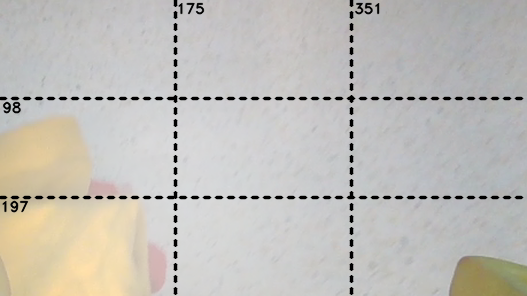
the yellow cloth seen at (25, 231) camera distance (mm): 154
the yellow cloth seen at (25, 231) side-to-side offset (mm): 70 left
